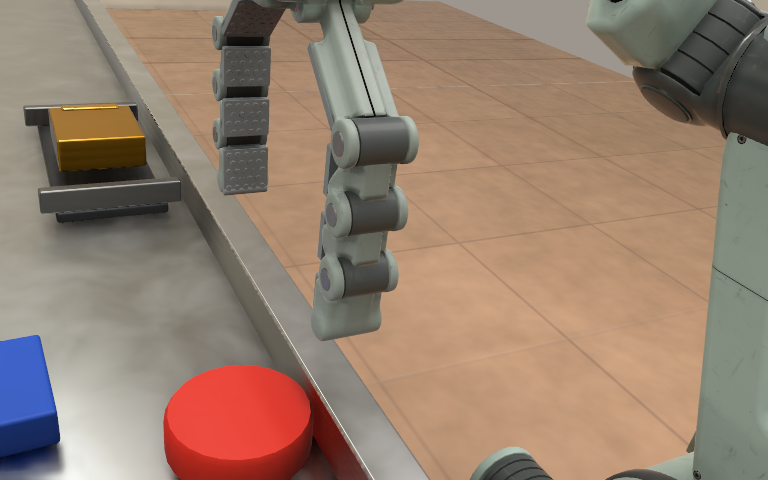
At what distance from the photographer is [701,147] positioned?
383.4 centimetres

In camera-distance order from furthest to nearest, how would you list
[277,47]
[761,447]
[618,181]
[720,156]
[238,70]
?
1. [277,47]
2. [720,156]
3. [618,181]
4. [761,447]
5. [238,70]

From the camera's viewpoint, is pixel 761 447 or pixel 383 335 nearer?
pixel 761 447

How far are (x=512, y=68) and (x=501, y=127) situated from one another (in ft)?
4.54

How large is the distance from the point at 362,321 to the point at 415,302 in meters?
1.91

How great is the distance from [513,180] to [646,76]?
2.50 meters

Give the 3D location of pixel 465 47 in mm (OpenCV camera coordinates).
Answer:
(612, -1445, 5424)

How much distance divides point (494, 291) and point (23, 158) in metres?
1.78

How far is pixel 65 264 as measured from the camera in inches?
18.87

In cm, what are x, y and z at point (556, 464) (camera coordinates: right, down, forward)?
(38.4, 50.0, 161.1)

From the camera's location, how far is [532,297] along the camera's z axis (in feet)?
7.38

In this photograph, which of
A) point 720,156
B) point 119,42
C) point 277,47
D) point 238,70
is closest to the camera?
point 238,70

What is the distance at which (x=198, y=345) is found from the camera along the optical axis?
16.44 inches

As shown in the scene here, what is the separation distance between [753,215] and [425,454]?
1148mm

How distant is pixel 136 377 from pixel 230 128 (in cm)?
14.8

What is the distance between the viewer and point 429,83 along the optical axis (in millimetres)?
4390

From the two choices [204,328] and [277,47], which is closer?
[204,328]

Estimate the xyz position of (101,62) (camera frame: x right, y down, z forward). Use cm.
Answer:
(-35.5, -22.3, 90.8)

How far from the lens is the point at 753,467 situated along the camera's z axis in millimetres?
605

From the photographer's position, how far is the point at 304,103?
148.15 inches

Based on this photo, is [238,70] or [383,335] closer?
[238,70]

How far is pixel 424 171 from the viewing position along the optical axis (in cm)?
309.5

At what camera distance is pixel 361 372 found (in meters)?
1.83
